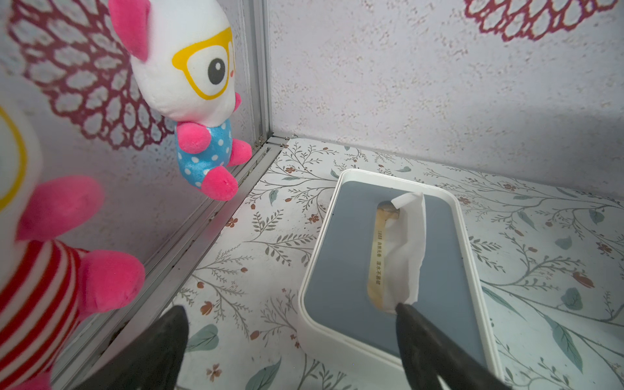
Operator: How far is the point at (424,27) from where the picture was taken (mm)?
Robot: 312 millimetres
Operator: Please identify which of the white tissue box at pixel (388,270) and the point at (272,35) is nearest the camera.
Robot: The white tissue box at pixel (388,270)
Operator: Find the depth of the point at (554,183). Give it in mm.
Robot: 365 millimetres
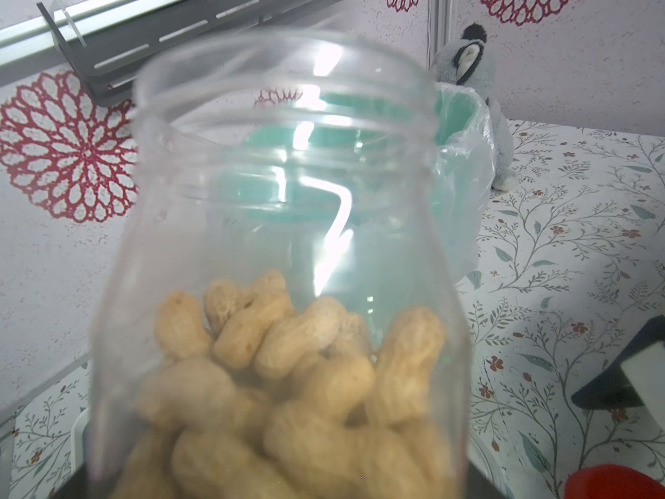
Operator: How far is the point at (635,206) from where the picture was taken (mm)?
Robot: 515 millimetres
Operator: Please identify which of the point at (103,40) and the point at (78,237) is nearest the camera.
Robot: The point at (103,40)
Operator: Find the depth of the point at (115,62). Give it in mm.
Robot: 329 millimetres
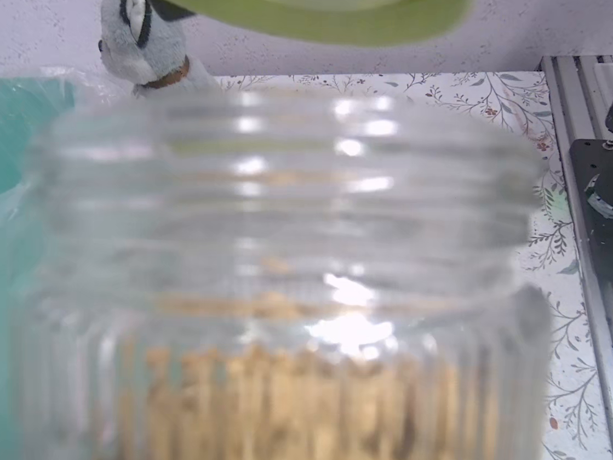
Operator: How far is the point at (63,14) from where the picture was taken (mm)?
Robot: 627 millimetres
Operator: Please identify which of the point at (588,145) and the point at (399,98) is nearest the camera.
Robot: The point at (588,145)
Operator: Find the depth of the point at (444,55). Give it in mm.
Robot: 681 millimetres
